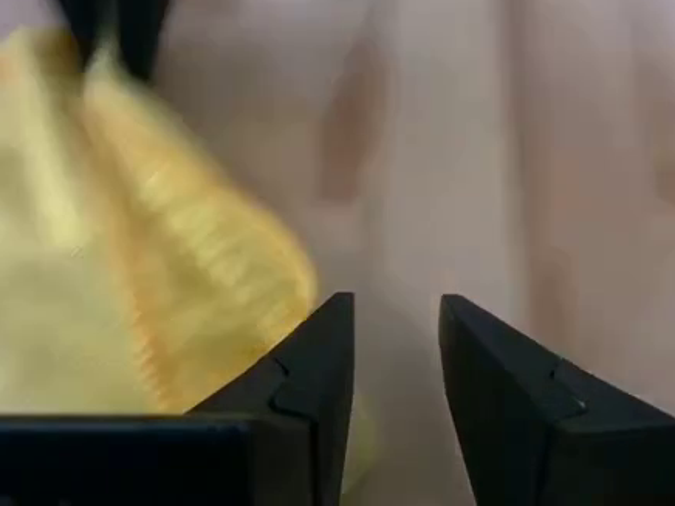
How far the fingers are from the yellow towel located at (85, 282)? Report lengths in millimeters. Answer: 80 mm
